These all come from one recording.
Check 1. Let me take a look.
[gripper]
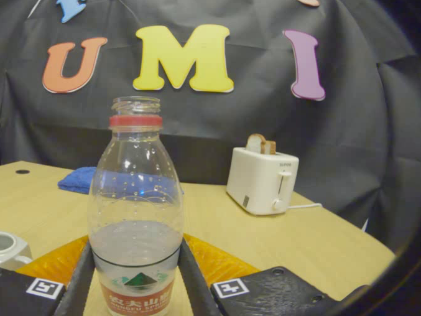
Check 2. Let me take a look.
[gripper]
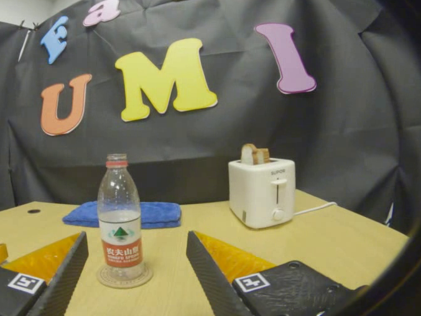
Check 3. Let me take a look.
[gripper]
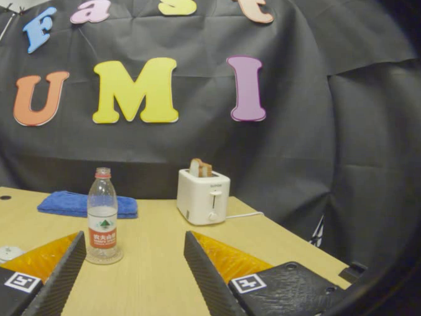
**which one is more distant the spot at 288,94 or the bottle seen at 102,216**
the spot at 288,94

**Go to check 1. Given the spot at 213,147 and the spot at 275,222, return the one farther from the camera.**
the spot at 213,147

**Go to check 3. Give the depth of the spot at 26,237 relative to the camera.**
30.0 cm

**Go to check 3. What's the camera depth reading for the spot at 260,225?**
58.5 cm

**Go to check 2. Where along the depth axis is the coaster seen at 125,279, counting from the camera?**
23.6 cm

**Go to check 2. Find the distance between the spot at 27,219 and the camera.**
42.6 cm

